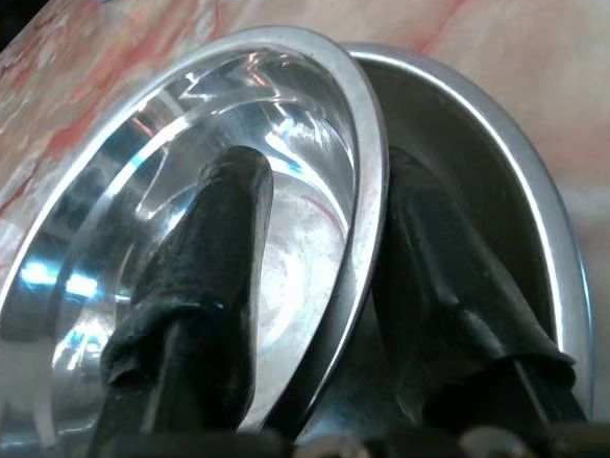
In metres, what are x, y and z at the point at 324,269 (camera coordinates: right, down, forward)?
(0.006, 0.013, 0.134)

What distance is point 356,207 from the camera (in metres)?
0.072

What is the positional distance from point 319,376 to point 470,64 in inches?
5.07

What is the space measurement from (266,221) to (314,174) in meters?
0.056

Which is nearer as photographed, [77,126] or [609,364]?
[609,364]

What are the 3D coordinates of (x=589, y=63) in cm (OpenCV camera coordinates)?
(8.5, -5.0, 12.7)

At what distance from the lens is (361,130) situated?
82mm

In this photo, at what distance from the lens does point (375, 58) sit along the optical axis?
146 mm

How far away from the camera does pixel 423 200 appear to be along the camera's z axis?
0.070m

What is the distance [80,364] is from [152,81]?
0.345 ft

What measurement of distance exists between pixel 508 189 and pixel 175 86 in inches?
4.52

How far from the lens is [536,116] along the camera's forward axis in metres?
0.126

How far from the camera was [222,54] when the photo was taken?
0.133 metres

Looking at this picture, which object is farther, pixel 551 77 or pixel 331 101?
pixel 551 77

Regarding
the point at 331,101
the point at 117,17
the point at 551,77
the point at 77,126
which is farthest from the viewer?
the point at 117,17

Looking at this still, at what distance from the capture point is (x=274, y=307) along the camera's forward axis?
13.6 centimetres

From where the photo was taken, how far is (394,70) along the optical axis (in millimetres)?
141

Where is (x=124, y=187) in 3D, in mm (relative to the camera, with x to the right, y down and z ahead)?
(-73, -17, 170)

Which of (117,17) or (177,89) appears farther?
(117,17)

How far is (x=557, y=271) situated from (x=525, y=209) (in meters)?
0.016

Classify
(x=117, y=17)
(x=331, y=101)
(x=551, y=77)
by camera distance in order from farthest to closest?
(x=117, y=17) > (x=551, y=77) > (x=331, y=101)

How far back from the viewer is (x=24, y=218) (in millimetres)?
295

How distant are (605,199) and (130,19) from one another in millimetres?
434
